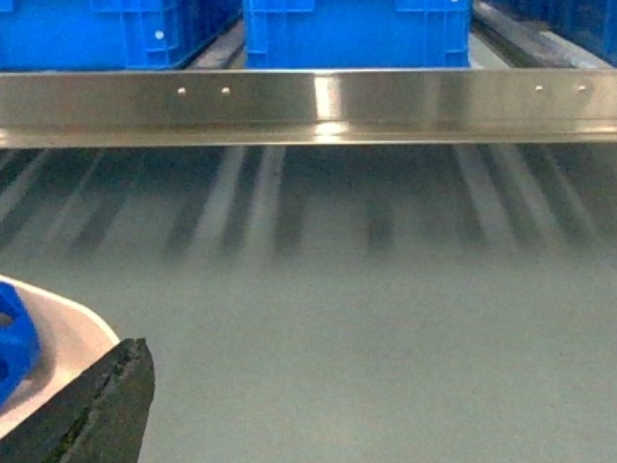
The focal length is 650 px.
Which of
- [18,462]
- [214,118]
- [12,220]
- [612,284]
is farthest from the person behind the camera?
[12,220]

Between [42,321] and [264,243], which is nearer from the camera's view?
[42,321]

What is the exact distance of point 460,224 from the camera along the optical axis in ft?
3.867

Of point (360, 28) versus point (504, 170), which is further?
point (504, 170)

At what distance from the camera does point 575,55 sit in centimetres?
99.9

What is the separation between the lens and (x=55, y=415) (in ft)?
0.265

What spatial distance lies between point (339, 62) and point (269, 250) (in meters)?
0.377

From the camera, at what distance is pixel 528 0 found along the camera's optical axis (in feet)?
4.311

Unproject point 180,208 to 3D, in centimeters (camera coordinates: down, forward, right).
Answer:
(-4.5, 126.2, -24.4)

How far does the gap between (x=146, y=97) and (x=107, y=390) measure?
80.3 cm

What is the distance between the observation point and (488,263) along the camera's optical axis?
1.075 m

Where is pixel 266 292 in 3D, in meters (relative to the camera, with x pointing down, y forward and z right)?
(0.096, 1.038, -0.066)

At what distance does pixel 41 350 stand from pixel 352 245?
885mm

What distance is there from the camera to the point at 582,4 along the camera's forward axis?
1047 millimetres

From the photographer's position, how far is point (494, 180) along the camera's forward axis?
1.311m

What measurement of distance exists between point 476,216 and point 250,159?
0.513 meters

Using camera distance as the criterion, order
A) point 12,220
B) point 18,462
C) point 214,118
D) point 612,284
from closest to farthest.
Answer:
point 18,462 → point 214,118 → point 612,284 → point 12,220

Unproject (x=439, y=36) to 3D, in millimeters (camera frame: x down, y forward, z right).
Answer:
(-263, 857, 176)

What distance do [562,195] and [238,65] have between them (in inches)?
27.16

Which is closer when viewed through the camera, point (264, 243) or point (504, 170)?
point (264, 243)

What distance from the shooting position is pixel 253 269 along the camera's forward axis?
3.573ft

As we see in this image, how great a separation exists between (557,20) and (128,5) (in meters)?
0.782

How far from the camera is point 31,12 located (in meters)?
0.900
